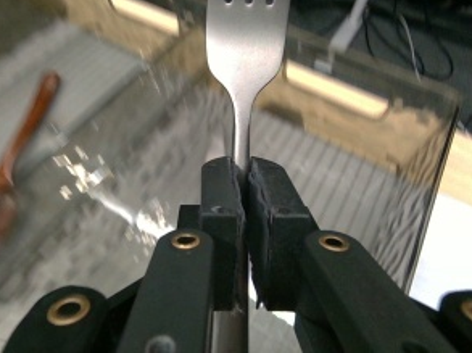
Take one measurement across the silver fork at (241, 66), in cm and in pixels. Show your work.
Real span ≈ 2.4 cm
Opposite edges: (208, 64), (276, 70)
Span in the image = √((276 - 208)² + (70 - 64)²) = 68 px
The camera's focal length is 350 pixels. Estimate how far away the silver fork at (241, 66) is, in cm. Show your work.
Distance from the camera = focal length × real span / span in the image = 350 × 2.4 / 68 = 12.4 cm
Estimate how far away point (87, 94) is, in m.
0.319
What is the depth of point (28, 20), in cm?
33.9
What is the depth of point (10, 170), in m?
0.257
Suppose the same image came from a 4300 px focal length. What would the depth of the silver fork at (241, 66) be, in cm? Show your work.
Distance from the camera = focal length × real span / span in the image = 4300 × 2.4 / 68 = 151.8 cm
